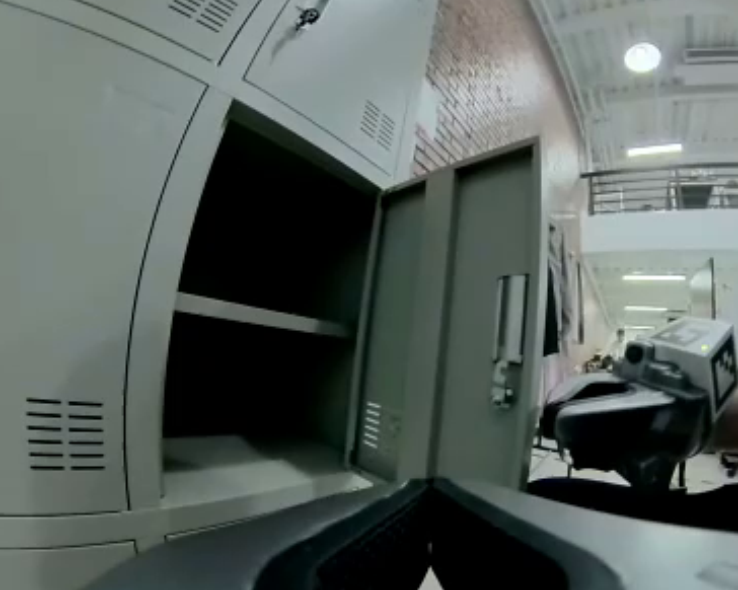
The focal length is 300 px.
### Say the depth of the point at 392,434. Tell me briefly.
36.6 centimeters, roughly.

### Given the point at 493,303 and the point at 416,256, return the one farther from the camera. Tell me briefly.
I'd go with the point at 416,256.

### How much is the distance from the point at 497,191 to the point at 528,392? Tell me briefly.
Approximately 22.3 centimeters.

### farther from camera: the point at 418,193 than the point at 528,392?
yes

### The point at 497,191 and the point at 511,396: which of them is farther from the lens? Tell me briefly.
The point at 497,191, I'd say.

### What's the length of the vector from the point at 416,256 to the point at 511,396? Tell me briefly.
Around 21.7 centimeters.

